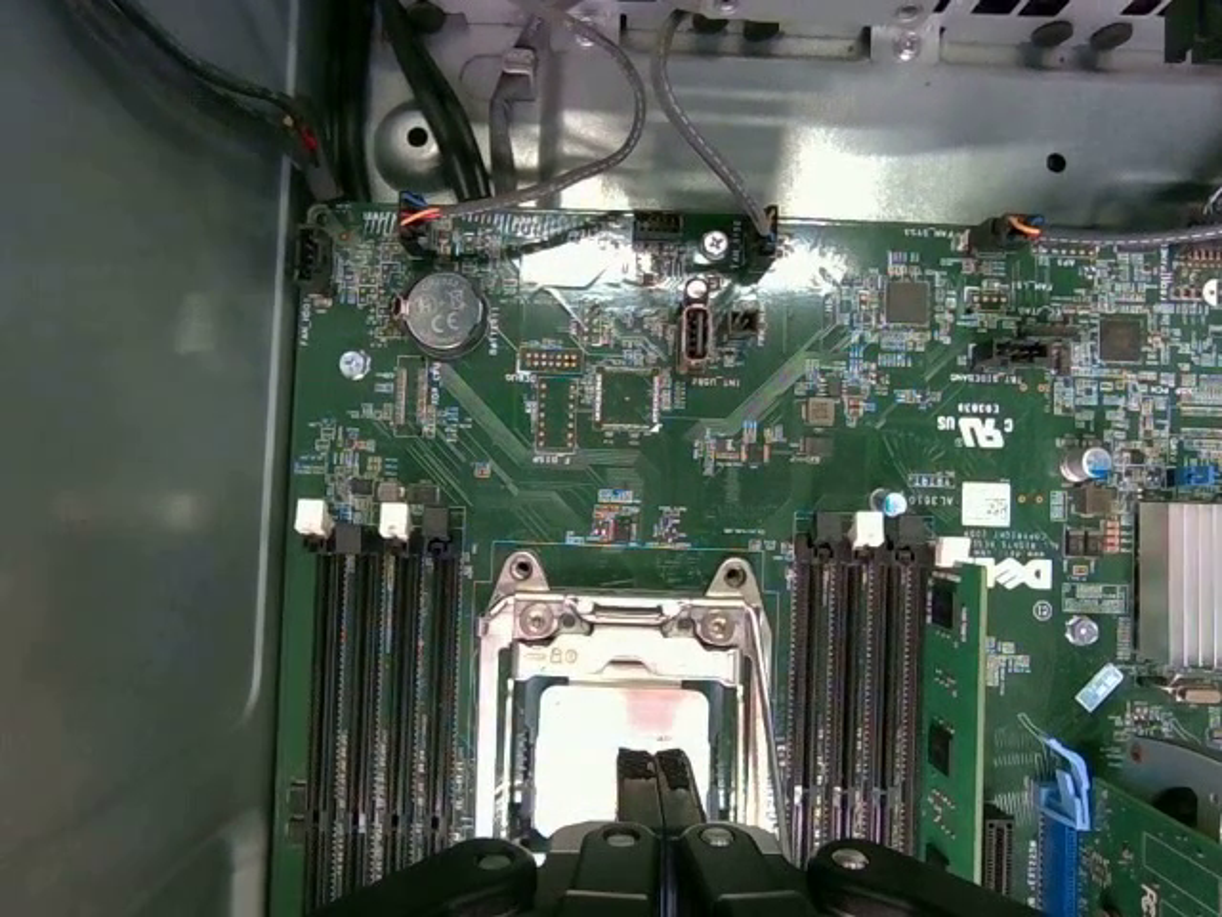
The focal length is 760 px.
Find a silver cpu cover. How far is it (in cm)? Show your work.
Location: (592, 673)
Endpoints: (478, 695), (770, 695)
Apparent size = 770 - 478 = 292 px
Actual size: about 7.5 cm
Distance = focal length * actual size / apparent size = 760 * 7.5 / 292 = 19.5 cm
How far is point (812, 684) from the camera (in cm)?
19.4
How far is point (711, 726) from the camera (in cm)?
19.3
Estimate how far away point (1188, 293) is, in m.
0.20
